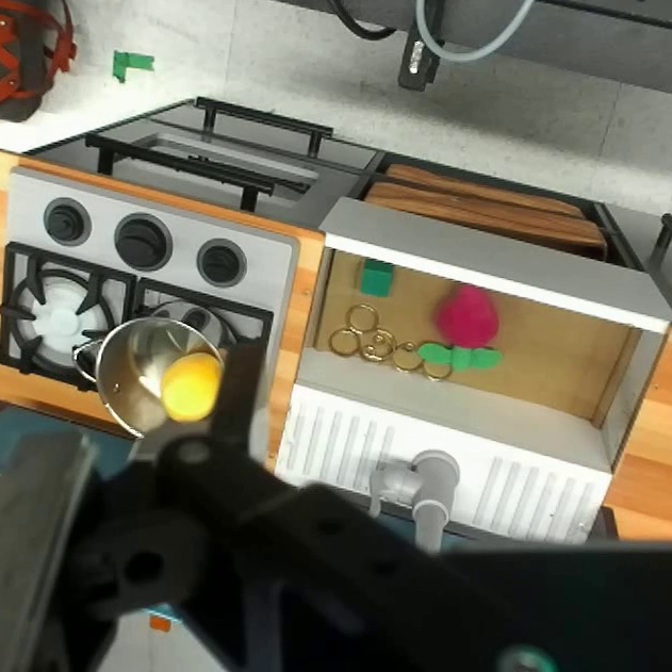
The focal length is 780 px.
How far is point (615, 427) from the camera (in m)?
0.792
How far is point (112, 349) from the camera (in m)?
0.781
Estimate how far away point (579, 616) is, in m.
0.085
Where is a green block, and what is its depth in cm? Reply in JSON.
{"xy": [378, 271], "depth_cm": 83.2}
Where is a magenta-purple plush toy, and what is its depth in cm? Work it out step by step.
Pixel: (468, 318)
Opposite edges: (448, 299), (490, 341)
Size in pixels = √((490 - 448)² + (341 - 299)²) = 59 px
Physical size ≈ 6.4 cm
Distance from the camera = focal length · physical size / size in pixels = 780 · 6.4 / 59 = 84.6 cm
